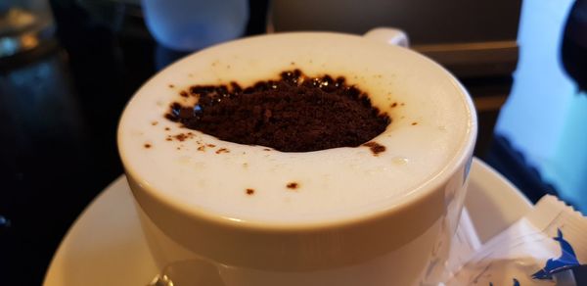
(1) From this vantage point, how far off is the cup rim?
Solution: 18.9 centimeters
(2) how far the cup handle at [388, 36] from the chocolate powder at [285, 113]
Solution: 6.3 centimeters
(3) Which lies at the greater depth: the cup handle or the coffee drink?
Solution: the cup handle
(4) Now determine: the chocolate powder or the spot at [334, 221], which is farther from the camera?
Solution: the chocolate powder
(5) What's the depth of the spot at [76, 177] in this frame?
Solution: 30.1 centimeters
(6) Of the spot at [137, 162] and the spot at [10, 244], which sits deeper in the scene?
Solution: the spot at [10, 244]
